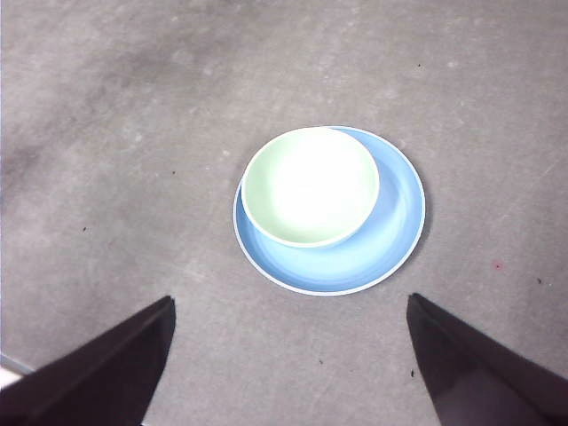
How far past the fingertips, in the pointing direction, is the blue plate located at column 343, row 268 in centimetres? Format: JSON
=> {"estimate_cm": 25.5}
Tell me how far the end effector's fingertips are from the green bowl located at column 311, row 182. In centimetres, please. Format: JSON
=> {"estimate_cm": 34.4}
Find the left/right offset of the blue plate located at column 343, row 268 relative to the tips of the gripper. In centimetres, please. Format: JSON Positive means right.
=> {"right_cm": 5.3}
